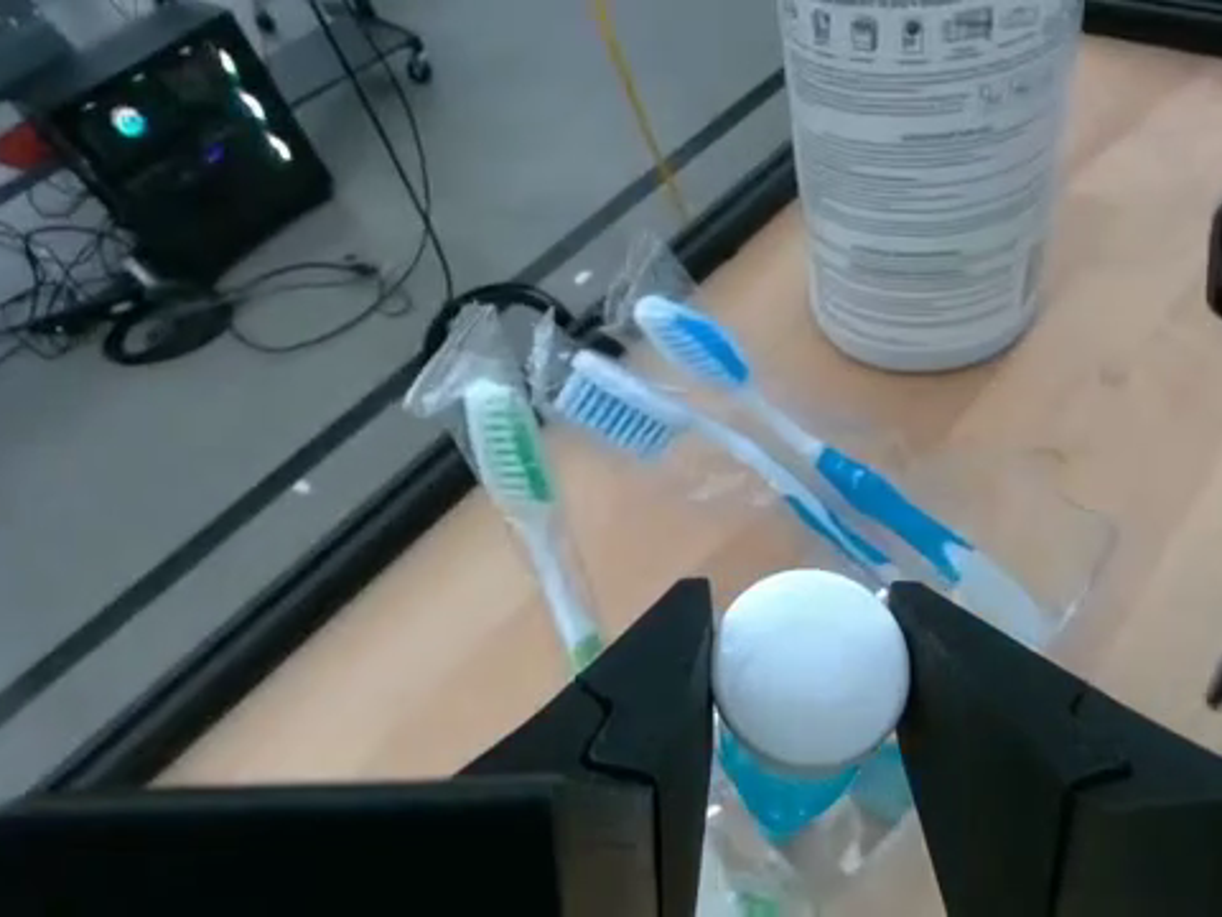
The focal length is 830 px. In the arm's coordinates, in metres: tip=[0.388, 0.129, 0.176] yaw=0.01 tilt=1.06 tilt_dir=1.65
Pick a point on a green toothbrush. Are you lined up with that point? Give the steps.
Green toothbrush: pixel (505, 441)
Where the gripper would land if lowered vertically: (800, 610)
Error right in the image ≈ -0.058 m
Error up in the image ≈ 0.058 m
Image right, in the arm's axes = (cos(yaw), sin(yaw)) = (cos(0.01), sin(0.01)) = (1.000, 0.010)
Image up, in the arm's axes = (-sin(yaw), cos(yaw)) = (-0.010, 1.000)
Move = error right × image right + error up × image up = -0.058 × (1.000, 0.010) + 0.058 × (-0.010, 1.000) = (-0.059, 0.057) m
Goal = tip + move = (0.388, 0.129) + (-0.059, 0.057) = (0.329, 0.186) m
Length of the move = √((-0.059)² + 0.057²) = 0.082 m
Lined up (within 0.02 m)? 0.082 ≥ 0.02, so no
